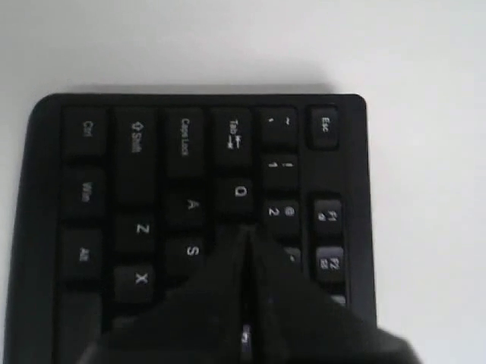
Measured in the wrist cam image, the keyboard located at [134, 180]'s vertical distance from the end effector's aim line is 0.018 m up.
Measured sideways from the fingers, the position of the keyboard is 0.043 m left.
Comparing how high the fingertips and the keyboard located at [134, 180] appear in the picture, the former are lower.
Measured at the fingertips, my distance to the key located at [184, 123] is 0.064 m.
